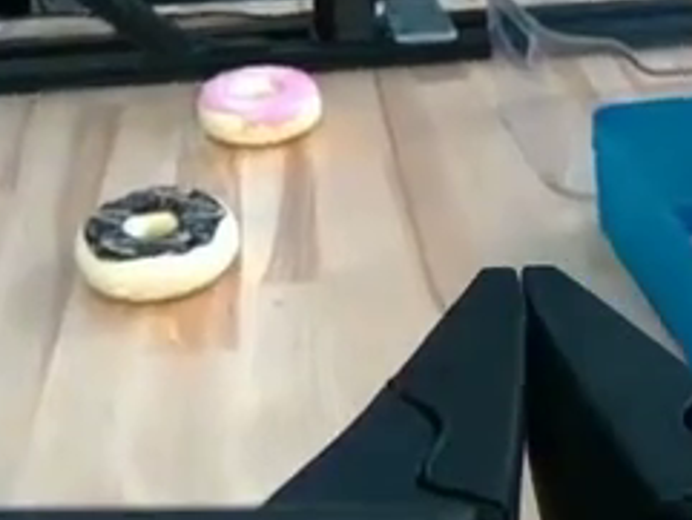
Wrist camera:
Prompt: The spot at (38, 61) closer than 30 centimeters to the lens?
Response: No

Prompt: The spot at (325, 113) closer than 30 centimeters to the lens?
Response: No

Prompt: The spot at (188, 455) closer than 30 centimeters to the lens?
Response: No

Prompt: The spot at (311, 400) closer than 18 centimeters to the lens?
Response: No

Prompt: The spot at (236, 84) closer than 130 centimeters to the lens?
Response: Yes

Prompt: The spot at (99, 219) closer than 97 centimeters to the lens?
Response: Yes

